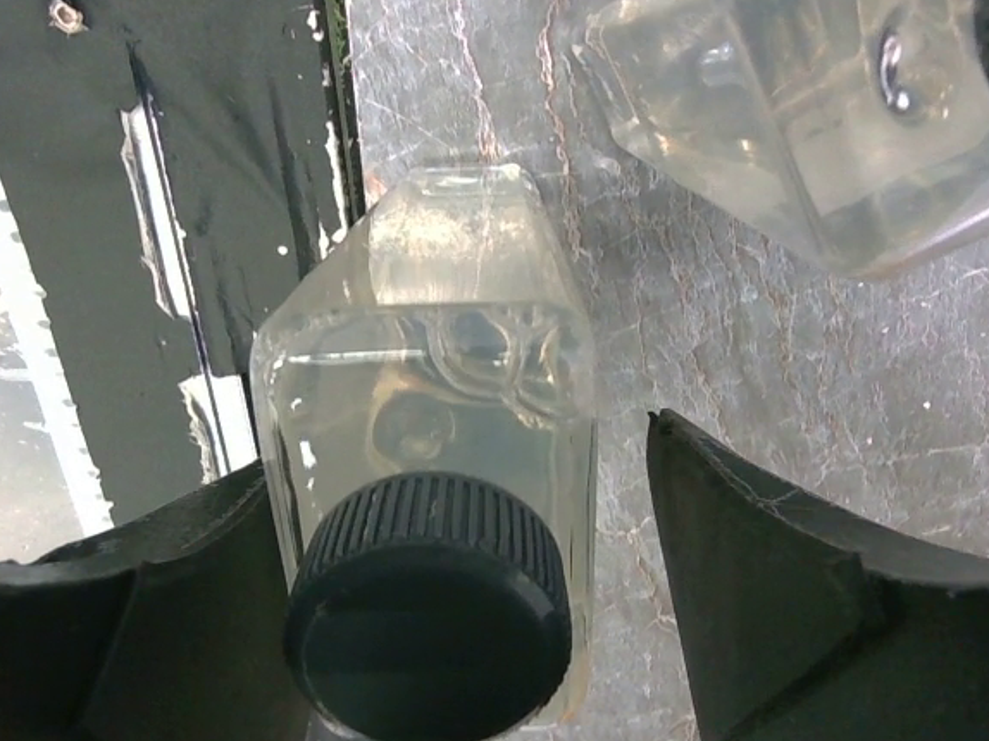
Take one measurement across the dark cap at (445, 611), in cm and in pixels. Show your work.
Actual span ~ 3.2 cm
Opposite edges: (288, 611), (569, 611)
Span in pixels = 569 - 288 = 281 px
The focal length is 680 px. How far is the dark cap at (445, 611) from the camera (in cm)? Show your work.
Distance from the camera = focal length * actual span / span in pixels = 680 * 3.2 / 281 = 7.7 cm
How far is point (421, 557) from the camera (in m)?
0.07
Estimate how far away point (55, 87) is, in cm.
21.3
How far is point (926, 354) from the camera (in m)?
0.26
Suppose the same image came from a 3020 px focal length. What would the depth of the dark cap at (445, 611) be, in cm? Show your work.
Distance from the camera = focal length * actual span / span in pixels = 3020 * 3.2 / 281 = 34.4 cm
